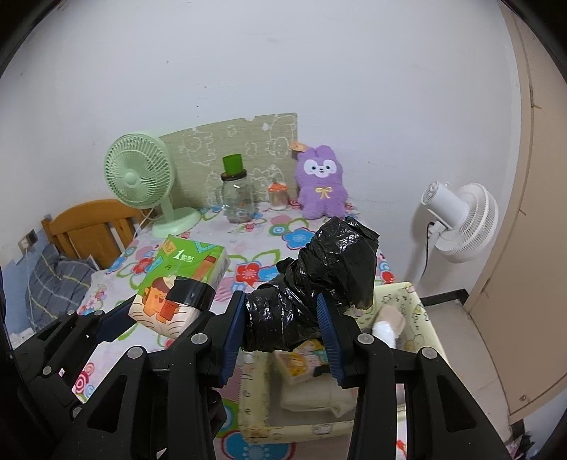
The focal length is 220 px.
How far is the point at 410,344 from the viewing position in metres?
0.20

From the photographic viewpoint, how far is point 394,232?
30.71 inches

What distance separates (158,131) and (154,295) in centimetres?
69.5

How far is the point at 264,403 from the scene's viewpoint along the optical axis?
0.18 meters

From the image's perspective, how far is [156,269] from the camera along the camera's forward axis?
0.439 feet

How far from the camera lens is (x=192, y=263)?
0.14 meters

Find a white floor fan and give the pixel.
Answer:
(457,221)

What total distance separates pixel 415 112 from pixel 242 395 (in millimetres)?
821

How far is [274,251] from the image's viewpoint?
48.3 centimetres

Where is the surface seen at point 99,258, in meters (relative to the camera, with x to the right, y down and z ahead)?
(-0.938, 0.079, 0.834)

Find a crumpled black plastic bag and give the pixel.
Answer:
(319, 280)

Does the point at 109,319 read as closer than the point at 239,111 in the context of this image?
Yes

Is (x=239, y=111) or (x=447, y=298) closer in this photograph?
(x=239, y=111)

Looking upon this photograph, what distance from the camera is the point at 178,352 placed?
0.220ft

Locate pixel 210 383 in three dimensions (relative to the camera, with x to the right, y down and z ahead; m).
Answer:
(-0.026, 0.051, 0.064)

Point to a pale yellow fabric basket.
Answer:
(424, 311)

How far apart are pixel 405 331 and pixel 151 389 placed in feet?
0.87

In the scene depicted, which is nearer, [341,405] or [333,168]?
[341,405]

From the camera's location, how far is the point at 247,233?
559 millimetres

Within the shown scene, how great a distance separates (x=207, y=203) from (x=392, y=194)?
66.1 centimetres
